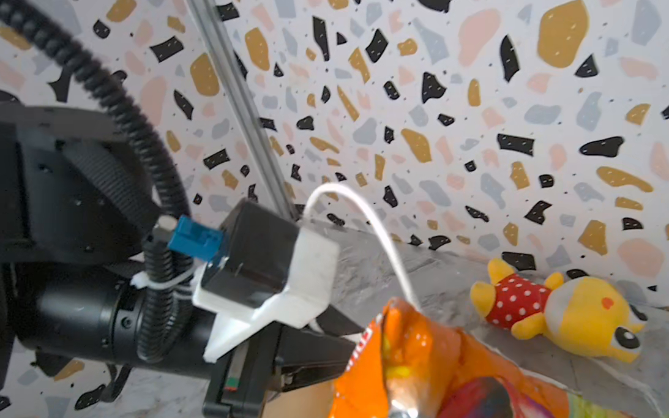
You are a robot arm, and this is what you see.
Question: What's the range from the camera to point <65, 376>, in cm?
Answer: about 70.0 cm

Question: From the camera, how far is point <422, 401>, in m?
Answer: about 0.082 m

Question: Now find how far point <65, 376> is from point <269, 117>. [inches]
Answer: about 21.1 in

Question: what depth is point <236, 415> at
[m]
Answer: about 0.208 m

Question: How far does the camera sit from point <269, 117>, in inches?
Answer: about 33.7 in

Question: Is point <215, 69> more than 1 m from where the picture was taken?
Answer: no

